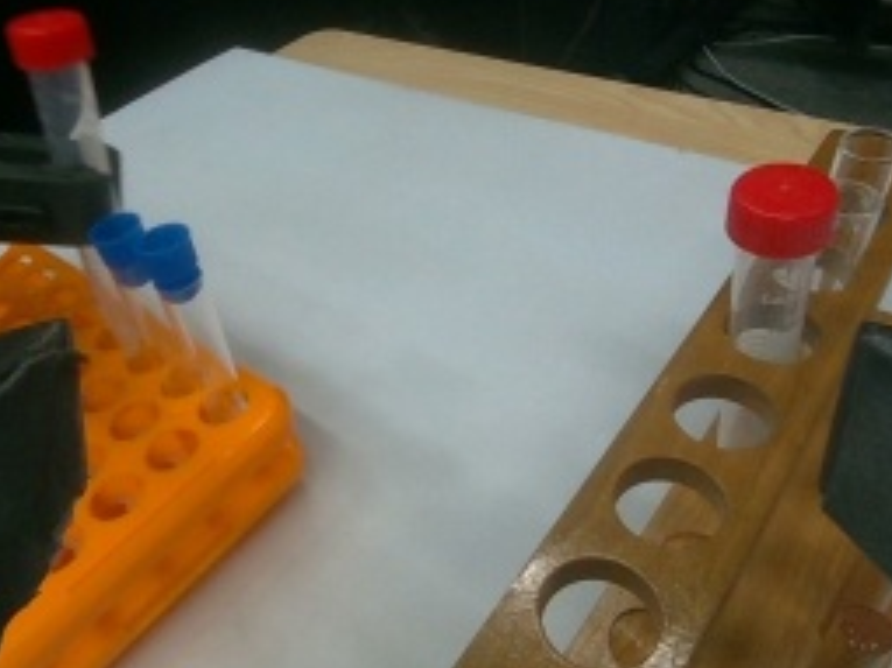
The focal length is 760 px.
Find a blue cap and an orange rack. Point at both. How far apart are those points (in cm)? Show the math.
Blue cap: pixel (166, 250), depth ≈ 21.2 cm
Orange rack: pixel (190, 473), depth ≈ 23.6 cm
Gap across the image ≈ 6.8 cm
Depth gap = 23.6 - 21.2 = 2.4 cm
Straight-line distance = √(gap across the image² + depth gap²) = √(6.8² + 2.4²) = 7.2 cm
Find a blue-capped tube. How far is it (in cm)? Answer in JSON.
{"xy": [201, 365], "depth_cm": 24.4}
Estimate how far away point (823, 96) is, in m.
1.60
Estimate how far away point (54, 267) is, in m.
0.34
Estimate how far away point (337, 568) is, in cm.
25.8
